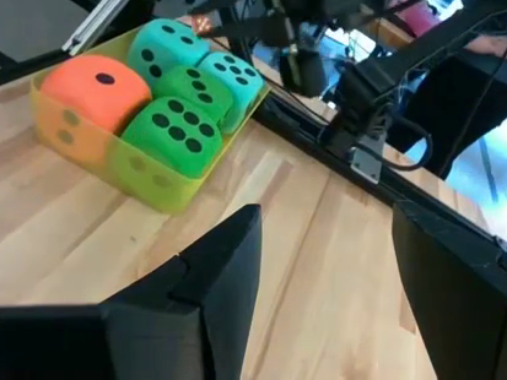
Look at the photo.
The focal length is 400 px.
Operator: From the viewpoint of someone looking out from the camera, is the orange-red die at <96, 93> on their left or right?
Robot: left
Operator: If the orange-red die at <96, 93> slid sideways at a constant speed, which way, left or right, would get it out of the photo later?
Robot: right
